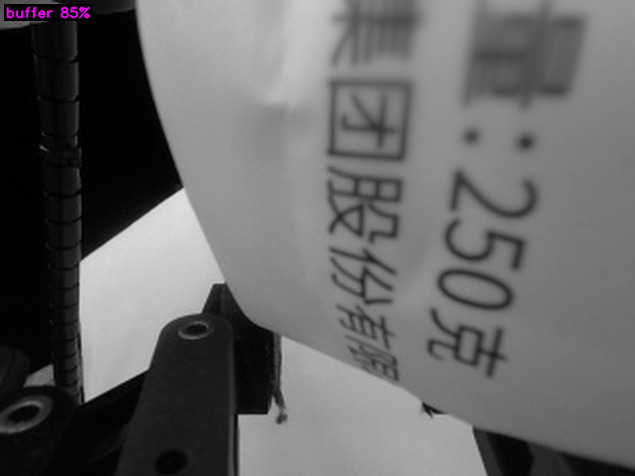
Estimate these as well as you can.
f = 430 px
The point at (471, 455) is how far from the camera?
Around 16.6 centimeters
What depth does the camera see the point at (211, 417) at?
Around 6.0 centimeters
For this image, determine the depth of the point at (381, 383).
Around 20.1 centimeters
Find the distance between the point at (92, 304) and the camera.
Around 35.1 centimeters
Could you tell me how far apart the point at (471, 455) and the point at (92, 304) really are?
Around 30.9 centimeters
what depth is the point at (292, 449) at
Around 19.7 centimeters
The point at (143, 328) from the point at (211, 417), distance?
Around 26.7 centimeters
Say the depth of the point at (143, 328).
Around 30.1 centimeters
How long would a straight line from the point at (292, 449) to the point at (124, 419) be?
Around 14.2 centimeters
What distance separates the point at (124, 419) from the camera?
Around 7.2 centimeters
